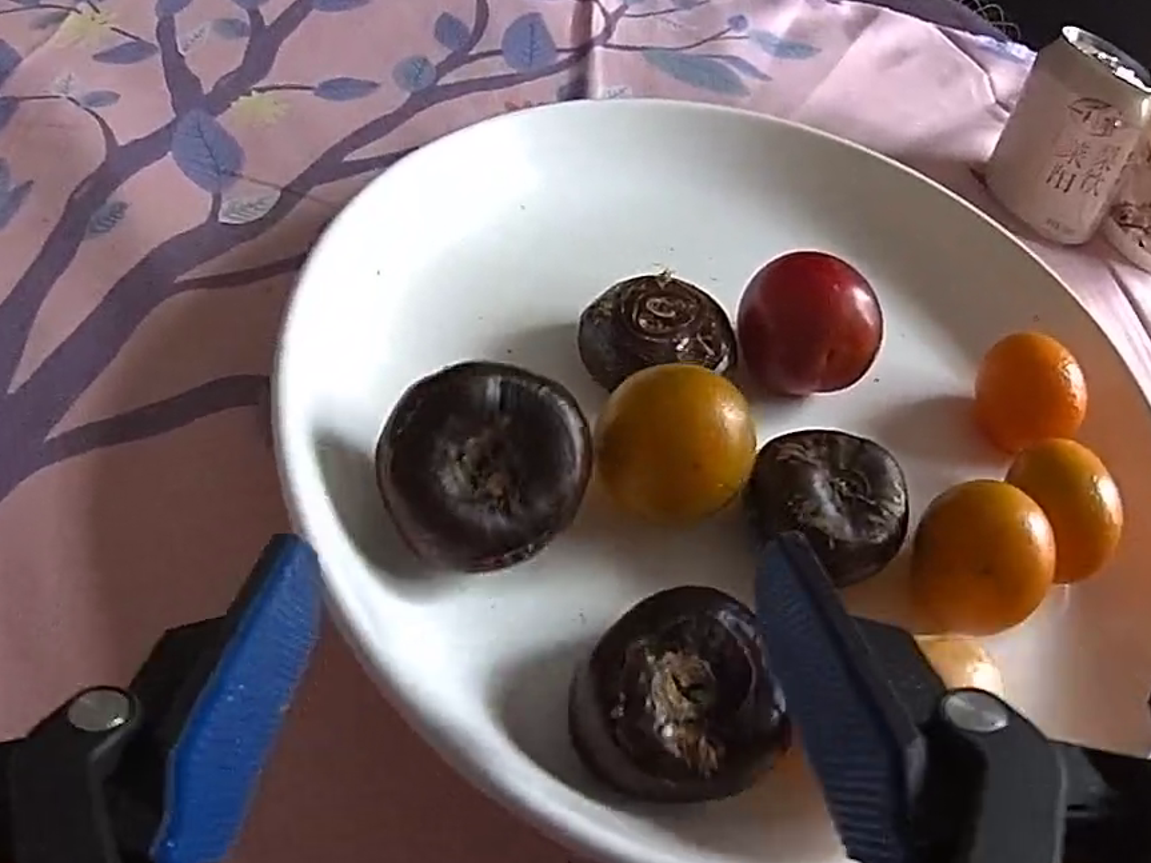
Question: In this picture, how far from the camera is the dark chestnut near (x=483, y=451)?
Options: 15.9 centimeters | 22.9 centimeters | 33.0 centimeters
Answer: 15.9 centimeters

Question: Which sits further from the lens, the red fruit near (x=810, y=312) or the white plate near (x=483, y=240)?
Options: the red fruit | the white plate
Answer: the white plate

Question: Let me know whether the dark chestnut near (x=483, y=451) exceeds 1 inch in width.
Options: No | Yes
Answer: Yes

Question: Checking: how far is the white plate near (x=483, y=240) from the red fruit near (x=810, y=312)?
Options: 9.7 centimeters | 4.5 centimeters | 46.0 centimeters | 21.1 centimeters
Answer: 9.7 centimeters

